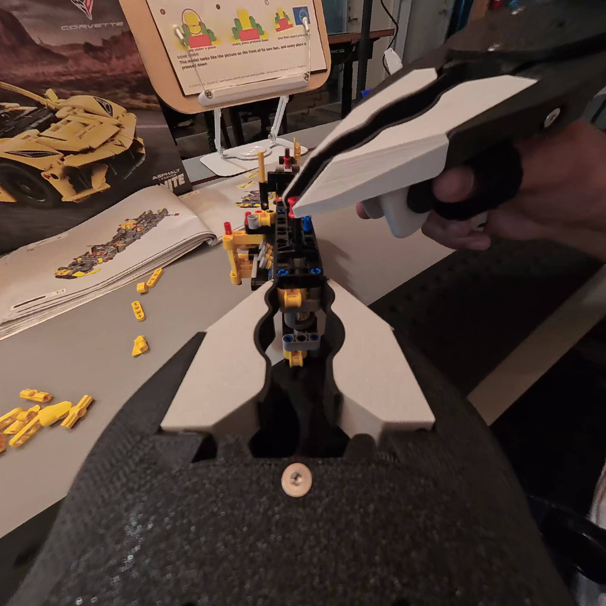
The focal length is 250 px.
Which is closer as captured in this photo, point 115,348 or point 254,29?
point 115,348

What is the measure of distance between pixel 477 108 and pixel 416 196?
3.6 centimetres

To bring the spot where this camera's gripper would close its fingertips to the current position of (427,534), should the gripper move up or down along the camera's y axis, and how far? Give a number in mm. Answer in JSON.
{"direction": "down", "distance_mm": 54}

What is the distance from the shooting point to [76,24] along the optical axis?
313mm

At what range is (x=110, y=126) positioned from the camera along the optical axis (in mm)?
377

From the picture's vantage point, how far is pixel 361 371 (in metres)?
0.078

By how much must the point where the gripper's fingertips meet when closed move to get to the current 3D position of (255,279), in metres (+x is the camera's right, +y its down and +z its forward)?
(-0.034, -0.002, 0.027)

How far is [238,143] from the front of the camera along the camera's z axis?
6.402ft

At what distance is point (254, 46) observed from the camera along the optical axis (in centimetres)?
43.8

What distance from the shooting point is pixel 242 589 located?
3.8 centimetres

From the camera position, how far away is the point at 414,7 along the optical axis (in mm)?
3780

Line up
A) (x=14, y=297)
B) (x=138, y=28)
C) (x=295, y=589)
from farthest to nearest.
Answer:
(x=138, y=28) > (x=14, y=297) > (x=295, y=589)

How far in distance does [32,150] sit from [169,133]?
181 mm

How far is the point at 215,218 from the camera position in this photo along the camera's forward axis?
0.400m

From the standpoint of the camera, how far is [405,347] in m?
0.087

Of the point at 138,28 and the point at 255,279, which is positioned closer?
the point at 255,279

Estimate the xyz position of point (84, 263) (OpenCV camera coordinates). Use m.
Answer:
(-0.296, -0.054, 0.345)

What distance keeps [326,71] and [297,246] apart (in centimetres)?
55.8

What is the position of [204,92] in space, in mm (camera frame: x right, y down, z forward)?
(-160, -343, 415)

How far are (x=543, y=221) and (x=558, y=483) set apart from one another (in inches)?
6.76

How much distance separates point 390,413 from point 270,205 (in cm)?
41.7

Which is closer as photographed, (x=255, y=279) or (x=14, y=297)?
(x=255, y=279)

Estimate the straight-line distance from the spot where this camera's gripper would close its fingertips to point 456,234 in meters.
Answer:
0.108

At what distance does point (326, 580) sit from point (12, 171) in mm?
546

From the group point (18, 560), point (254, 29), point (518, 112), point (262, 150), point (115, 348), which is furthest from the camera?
point (262, 150)

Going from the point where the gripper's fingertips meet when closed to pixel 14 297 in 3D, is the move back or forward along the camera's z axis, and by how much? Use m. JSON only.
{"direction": "forward", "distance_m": 0.155}

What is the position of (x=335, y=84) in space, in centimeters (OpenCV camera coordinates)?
(49.7, -332.8, 387.2)
